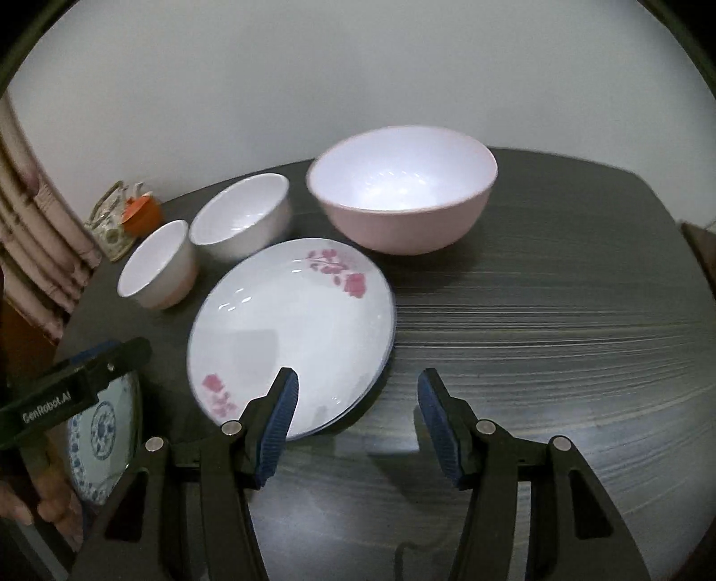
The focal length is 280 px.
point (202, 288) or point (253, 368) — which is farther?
point (202, 288)

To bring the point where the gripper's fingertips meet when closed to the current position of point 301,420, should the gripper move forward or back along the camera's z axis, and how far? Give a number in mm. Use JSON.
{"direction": "forward", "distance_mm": 33}

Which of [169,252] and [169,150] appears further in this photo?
[169,150]

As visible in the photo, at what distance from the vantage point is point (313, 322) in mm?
217

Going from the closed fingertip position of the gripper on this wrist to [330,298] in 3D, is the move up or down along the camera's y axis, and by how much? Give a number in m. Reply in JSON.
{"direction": "up", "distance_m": 0.040}

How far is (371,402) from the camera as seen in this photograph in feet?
0.578

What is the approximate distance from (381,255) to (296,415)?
15.4 cm

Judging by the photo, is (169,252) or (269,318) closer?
(269,318)

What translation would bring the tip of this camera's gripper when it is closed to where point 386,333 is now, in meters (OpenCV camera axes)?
(0.018, -0.017, 0.046)

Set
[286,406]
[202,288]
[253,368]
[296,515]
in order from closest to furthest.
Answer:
[286,406]
[296,515]
[253,368]
[202,288]

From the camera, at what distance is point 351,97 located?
1.011 ft

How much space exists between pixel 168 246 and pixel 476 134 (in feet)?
1.512

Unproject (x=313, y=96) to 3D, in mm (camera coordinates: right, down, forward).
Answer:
(-62, -298, 311)

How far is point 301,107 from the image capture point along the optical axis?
326 mm

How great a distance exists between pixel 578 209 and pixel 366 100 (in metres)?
0.315

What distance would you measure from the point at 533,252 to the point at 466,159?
4.17 inches

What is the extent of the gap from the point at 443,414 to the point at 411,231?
122mm

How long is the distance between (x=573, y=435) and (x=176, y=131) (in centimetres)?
67.0

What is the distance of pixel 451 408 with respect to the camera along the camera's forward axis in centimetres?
8.5

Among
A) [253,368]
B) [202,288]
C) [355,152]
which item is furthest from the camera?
[202,288]

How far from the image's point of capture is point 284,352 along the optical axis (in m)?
0.209

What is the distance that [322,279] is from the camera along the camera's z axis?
0.765 ft

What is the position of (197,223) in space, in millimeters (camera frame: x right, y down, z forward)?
(-175, -88, 258)

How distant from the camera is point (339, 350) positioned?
0.650ft

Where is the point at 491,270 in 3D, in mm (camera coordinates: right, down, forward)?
(116, -28, 216)

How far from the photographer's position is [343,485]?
145 millimetres

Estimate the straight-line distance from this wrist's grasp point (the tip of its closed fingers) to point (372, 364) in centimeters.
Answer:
4.0
